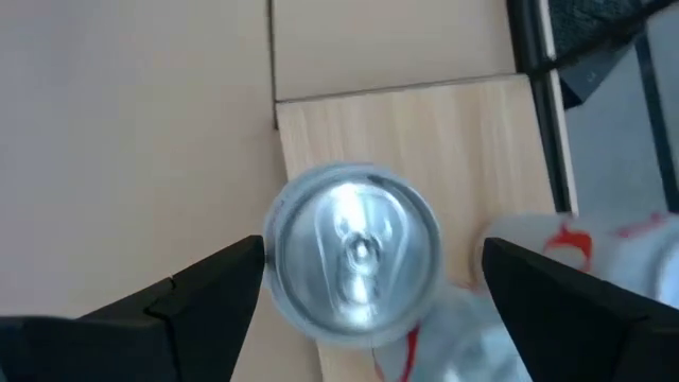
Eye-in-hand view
Along the gripper's pointing direction, how far is the fingertip plane from the white can located at (623, 249)?
a: 2.5 centimetres
b: 5.2 centimetres
a

Left or right of the gripper: the white can located at (623, 249)?
a: right
b: left
a

Report the silver-topped can located at (354, 275)'s offset above or below the gripper's aim line in the end effector's frame.
Down: 1.1 centimetres.

Is the silver-topped can located at (354, 275) left or right of the gripper, and by how much?
Left: 0.7 centimetres.

